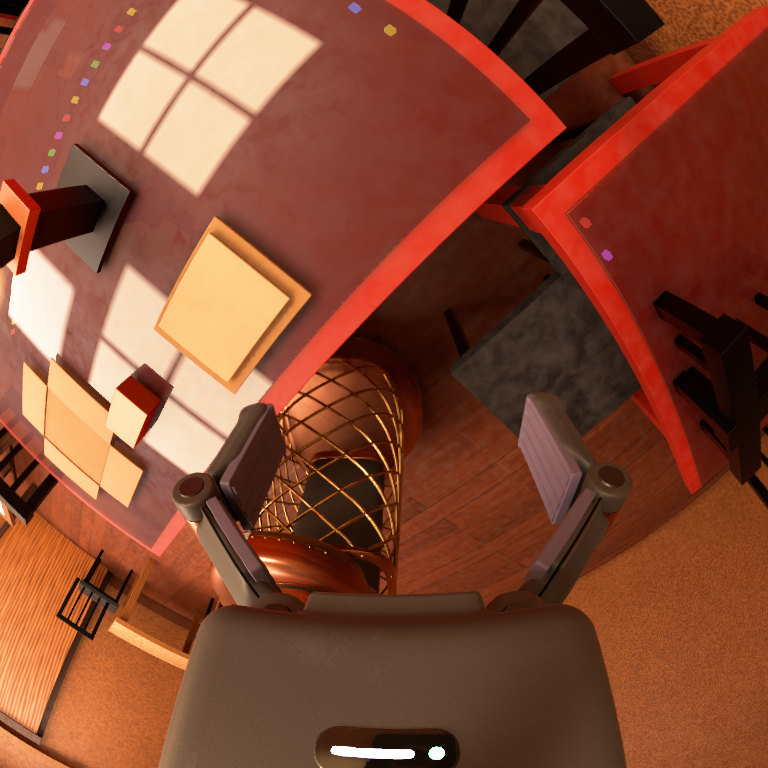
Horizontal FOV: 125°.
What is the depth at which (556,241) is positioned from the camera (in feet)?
1.38

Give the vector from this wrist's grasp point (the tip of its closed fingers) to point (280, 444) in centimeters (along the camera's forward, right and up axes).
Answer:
(0.2, -4.8, -0.9)

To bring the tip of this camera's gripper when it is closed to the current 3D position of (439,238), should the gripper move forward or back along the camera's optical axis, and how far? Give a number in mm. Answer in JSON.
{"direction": "forward", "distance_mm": 294}

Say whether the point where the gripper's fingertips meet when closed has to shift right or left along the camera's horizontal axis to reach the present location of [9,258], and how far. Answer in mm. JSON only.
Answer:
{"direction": "left", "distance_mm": 475}

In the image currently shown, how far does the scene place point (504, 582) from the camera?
215.3 centimetres

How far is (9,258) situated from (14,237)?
31mm

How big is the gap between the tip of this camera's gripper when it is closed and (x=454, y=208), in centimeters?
37.3

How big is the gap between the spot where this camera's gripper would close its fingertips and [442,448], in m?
1.44

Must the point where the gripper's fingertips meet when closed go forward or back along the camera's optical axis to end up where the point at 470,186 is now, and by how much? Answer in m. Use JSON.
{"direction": "forward", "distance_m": 0.256}

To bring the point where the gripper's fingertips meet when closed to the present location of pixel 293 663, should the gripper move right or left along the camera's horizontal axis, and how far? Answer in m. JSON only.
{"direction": "left", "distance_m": 0.020}

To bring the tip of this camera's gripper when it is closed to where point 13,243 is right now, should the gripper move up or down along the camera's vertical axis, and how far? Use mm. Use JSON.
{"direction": "up", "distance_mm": 187}

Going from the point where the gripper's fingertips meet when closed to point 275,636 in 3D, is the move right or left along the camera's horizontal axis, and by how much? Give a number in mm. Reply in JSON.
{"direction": "left", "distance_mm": 23}

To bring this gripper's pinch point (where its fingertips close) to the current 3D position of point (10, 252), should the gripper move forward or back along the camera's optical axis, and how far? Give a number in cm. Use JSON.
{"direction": "forward", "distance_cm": 10.0}

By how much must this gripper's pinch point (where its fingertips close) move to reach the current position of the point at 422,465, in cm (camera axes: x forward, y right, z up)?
(144.3, 17.0, -35.7)

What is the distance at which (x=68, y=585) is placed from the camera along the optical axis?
7.008 feet

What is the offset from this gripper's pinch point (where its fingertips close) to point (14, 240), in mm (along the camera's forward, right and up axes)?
(96, -457, 191)

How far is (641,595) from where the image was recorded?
167.8cm

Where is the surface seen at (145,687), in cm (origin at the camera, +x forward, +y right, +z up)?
(208.0, -249.2, -317.1)
